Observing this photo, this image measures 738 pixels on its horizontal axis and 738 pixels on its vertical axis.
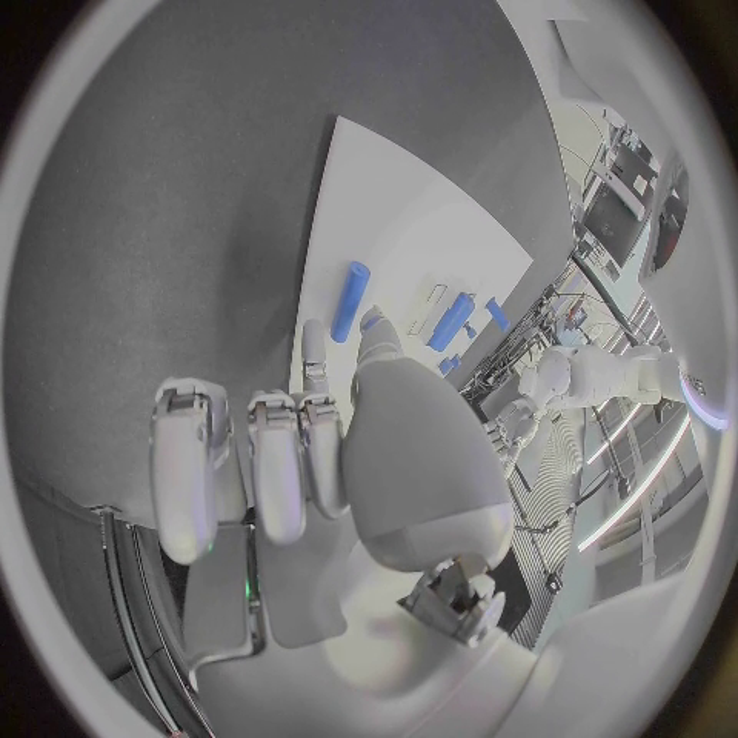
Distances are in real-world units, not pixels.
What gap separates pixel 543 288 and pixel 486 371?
0.362 meters

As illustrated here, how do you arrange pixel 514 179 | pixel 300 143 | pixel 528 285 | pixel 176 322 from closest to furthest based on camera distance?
pixel 300 143
pixel 176 322
pixel 514 179
pixel 528 285

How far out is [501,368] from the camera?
77.0 centimetres

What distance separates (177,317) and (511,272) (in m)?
0.396

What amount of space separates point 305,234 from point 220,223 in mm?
47

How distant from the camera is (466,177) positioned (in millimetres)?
120

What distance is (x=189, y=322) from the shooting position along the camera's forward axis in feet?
0.328

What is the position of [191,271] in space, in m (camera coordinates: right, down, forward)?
(-0.091, -0.041, 0.083)

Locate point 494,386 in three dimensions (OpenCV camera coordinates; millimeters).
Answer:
(636, 72, 881)

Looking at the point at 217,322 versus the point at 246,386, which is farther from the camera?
the point at 246,386

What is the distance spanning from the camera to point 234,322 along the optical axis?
0.391 feet

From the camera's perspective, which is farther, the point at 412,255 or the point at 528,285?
the point at 528,285

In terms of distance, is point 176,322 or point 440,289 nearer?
point 176,322

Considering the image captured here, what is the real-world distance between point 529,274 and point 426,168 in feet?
1.258

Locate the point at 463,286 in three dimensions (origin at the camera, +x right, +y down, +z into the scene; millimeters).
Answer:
(117, -75, 216)

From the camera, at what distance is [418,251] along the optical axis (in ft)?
0.487

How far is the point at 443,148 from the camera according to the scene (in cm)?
9.8

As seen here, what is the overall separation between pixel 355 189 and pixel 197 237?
84 mm

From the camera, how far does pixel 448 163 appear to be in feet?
0.352

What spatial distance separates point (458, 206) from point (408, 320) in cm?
9.9

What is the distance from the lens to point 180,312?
0.093m

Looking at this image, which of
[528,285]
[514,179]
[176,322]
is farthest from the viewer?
[528,285]

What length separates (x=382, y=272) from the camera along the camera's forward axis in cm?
14.7
